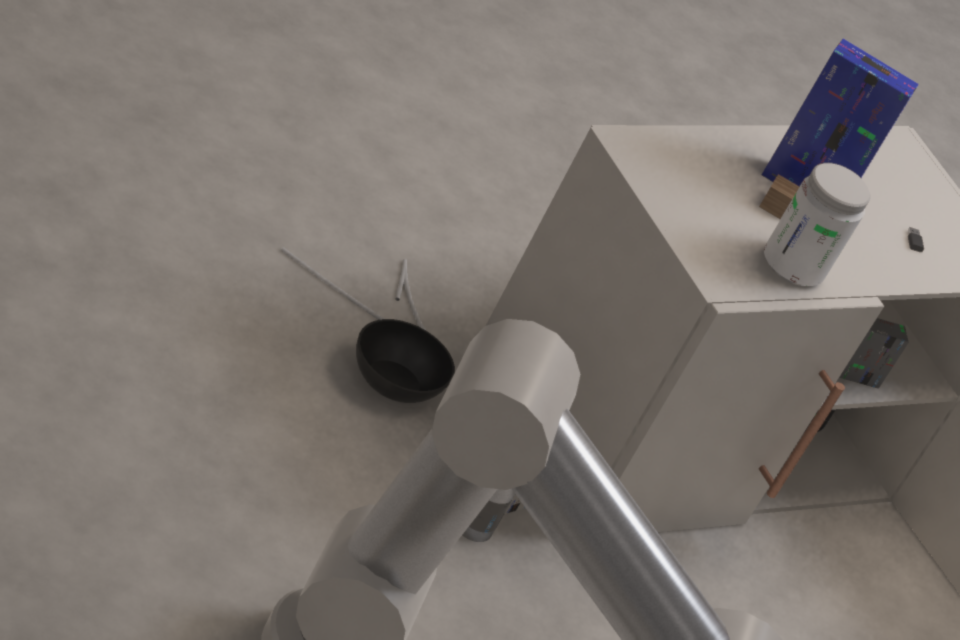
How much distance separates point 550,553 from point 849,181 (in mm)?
500

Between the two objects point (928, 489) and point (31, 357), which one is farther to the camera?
point (928, 489)

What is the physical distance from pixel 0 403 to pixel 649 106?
46.04 inches

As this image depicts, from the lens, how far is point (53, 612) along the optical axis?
2804mm

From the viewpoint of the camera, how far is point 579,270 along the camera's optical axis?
3154 mm

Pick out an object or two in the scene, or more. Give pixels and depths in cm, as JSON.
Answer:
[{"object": "block", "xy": [779, 196], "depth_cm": 312.7}]

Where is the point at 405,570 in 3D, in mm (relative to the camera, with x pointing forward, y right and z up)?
(2757, -69, -230)

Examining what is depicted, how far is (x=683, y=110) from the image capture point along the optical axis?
387.7cm

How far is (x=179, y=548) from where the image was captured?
115.37 inches

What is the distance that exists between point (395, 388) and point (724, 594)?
41.5 cm

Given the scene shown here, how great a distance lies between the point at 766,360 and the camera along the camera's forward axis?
307.4 cm

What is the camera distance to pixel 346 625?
2.787 m

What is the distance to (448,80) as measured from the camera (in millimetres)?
3717

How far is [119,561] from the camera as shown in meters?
2.886

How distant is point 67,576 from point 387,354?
1.799 feet

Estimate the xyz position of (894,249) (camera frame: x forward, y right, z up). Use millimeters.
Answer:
(3183, 440, 75)

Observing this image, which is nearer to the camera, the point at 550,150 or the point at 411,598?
the point at 411,598

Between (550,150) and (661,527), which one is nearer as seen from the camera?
(661,527)
